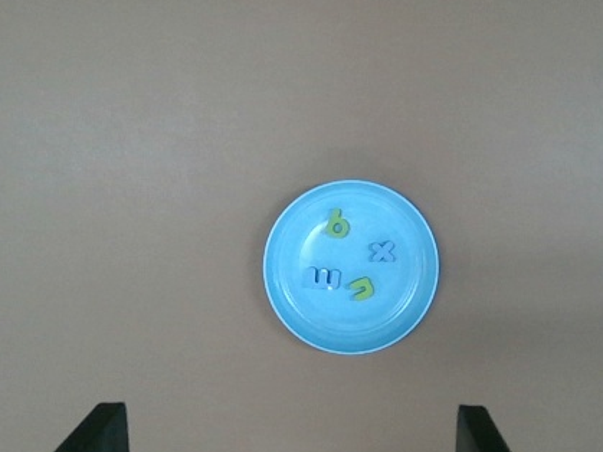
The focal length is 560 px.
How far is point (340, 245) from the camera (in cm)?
65.2
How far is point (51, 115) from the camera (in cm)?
64.4
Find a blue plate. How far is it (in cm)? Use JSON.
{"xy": [348, 249], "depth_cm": 65.2}
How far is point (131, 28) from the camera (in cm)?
64.1
